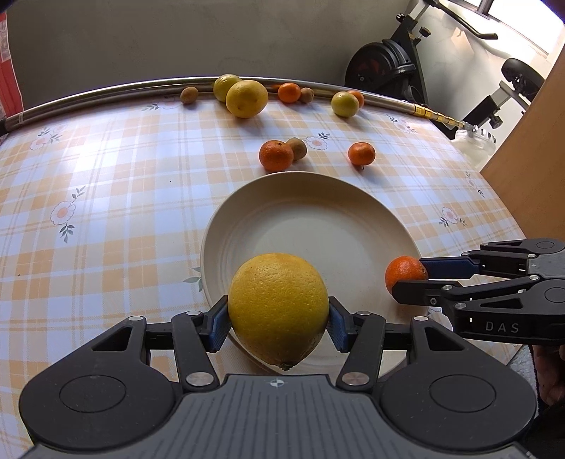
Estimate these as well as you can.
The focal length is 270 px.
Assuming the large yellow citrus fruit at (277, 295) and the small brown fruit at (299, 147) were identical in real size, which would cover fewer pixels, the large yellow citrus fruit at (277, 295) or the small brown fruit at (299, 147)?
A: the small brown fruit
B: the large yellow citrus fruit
A: the small brown fruit
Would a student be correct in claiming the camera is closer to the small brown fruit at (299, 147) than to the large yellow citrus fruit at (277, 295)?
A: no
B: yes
A: no
